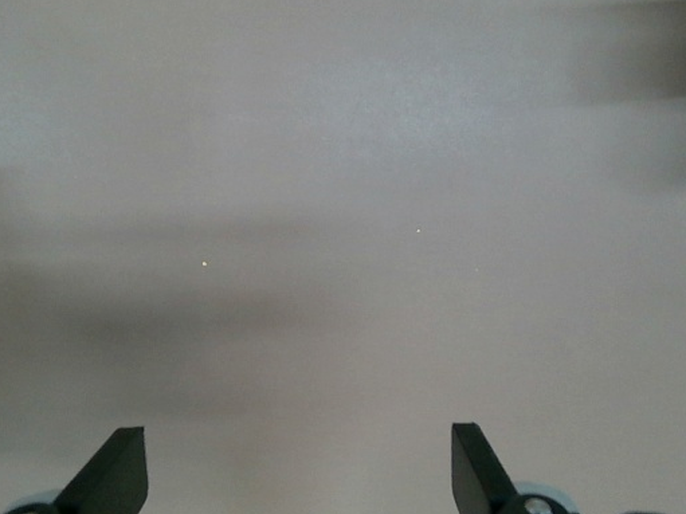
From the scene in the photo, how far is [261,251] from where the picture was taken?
0.587 meters

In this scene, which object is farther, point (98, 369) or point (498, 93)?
point (98, 369)

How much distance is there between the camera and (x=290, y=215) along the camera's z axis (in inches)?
22.81

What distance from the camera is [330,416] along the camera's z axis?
2.055ft

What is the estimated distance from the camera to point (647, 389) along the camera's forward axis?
62.5 cm

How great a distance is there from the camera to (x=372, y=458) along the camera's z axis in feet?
2.093

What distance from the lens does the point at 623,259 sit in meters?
0.594

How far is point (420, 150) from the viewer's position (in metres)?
0.568

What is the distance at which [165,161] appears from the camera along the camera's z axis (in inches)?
22.28

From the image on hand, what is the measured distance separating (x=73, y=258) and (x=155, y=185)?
12.9cm

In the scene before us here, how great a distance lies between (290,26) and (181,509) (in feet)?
1.928

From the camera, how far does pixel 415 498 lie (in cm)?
64.9

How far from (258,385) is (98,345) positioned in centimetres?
19.4

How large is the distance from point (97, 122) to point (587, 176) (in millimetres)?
542

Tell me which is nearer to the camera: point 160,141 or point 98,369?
point 160,141

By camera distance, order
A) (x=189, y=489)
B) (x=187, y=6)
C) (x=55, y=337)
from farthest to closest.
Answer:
1. (x=189, y=489)
2. (x=55, y=337)
3. (x=187, y=6)

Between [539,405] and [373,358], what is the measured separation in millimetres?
207

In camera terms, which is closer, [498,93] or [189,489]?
[498,93]

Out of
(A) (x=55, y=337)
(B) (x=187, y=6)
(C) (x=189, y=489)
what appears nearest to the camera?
(B) (x=187, y=6)

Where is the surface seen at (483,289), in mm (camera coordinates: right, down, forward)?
(161, 37, 599)

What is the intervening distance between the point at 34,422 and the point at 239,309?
29.2 centimetres

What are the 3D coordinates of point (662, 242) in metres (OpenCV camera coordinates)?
(0.362, -0.017, 0.591)

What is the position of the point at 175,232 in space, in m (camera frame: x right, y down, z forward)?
(-0.189, -0.027, 0.581)
